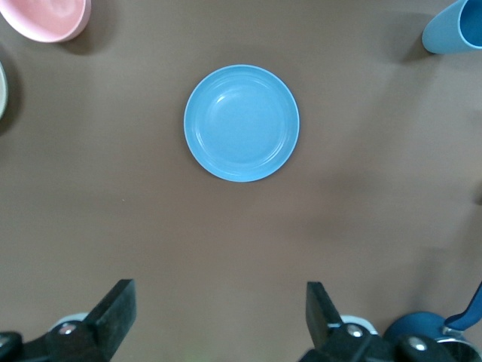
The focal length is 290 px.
Under 200 mm from my fingertips to the blue plate at column 242, row 124? Answer: no
